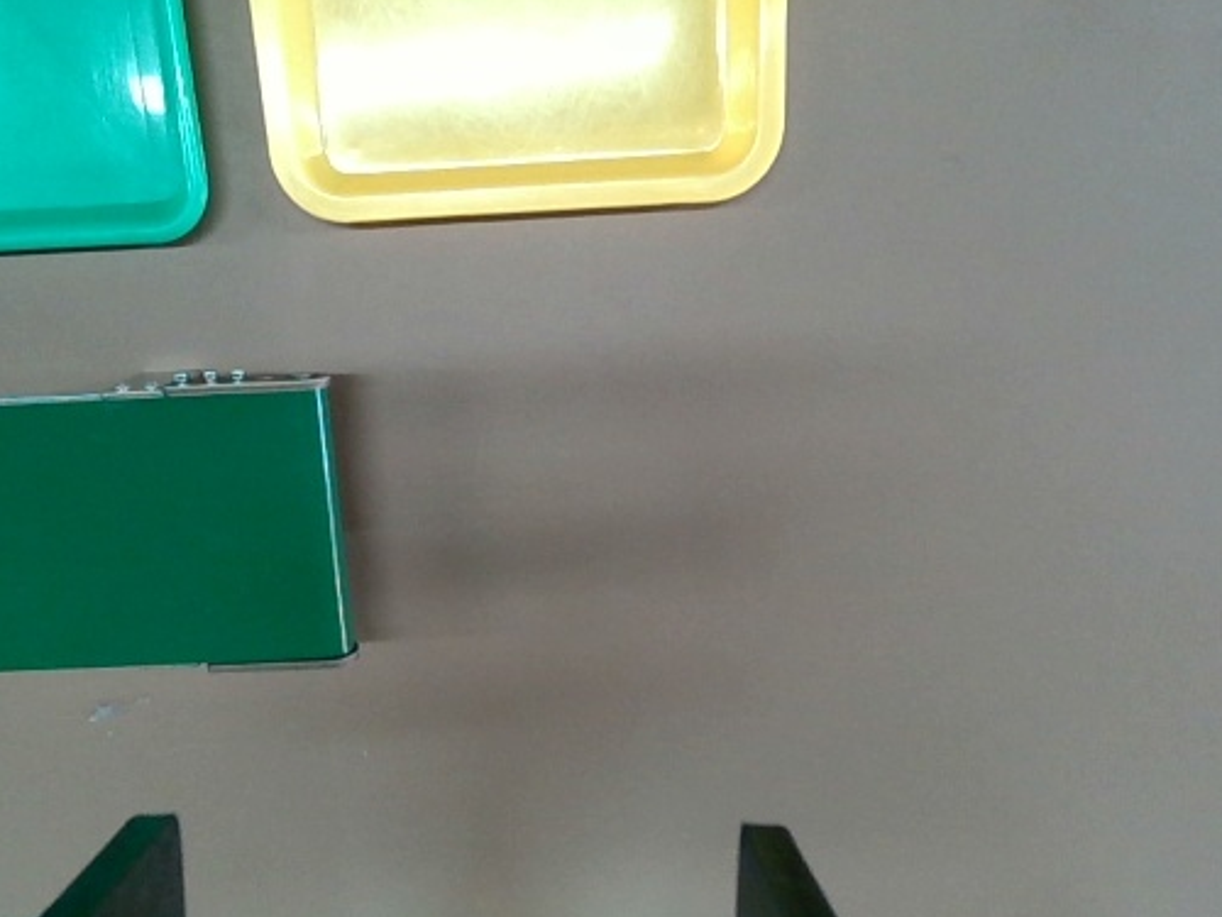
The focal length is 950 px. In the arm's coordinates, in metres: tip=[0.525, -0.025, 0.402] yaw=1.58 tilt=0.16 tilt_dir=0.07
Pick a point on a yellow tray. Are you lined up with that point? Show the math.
Yellow tray: pixel (468, 62)
Where the gripper would land: (499, 417)
Error right in the image ≈ -0.012 m
Error up in the image ≈ 0.192 m
Image right, in the arm's axes = (cos(yaw), sin(yaw)) = (cos(1.58), sin(1.58)) = (-0.009, 1.000)
Image up, in the arm's axes = (-sin(yaw), cos(yaw)) = (-1.000, -0.009)
Move = error right × image right + error up × image up = -0.012 × (-0.009, 1.000) + 0.192 × (-1.000, -0.009) = (-0.192, -0.014) m
Target = tip + move = (0.525, -0.025) + (-0.192, -0.014) = (0.333, -0.039) m
Distance to move = √((-0.192)² + (-0.014)²) = 0.193 m
Lined up (within 0.02 m)? 0.193 ≥ 0.02, so no
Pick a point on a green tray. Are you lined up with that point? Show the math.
Green tray: pixel (142, 522)
Where the gripper would land: (499, 417)
Error right in the image ≈ -0.188 m
Error up in the image ≈ -0.040 m
Image right, in the arm's axes = (cos(yaw), sin(yaw)) = (cos(1.58), sin(1.58)) = (-0.009, 1.000)
Image up, in the arm's axes = (-sin(yaw), cos(yaw)) = (-1.000, -0.009)
Move = error right × image right + error up × image up = -0.188 × (-0.009, 1.000) + (-0.040) × (-1.000, -0.009) = (0.042, -0.188) m
Target = tip + move = (0.525, -0.025) + (0.042, -0.188) = (0.567, -0.213) m
Distance to move = √(0.042² + (-0.188)²) = 0.193 m
Lined up (within 0.02 m)? 0.193 ≥ 0.02, so no
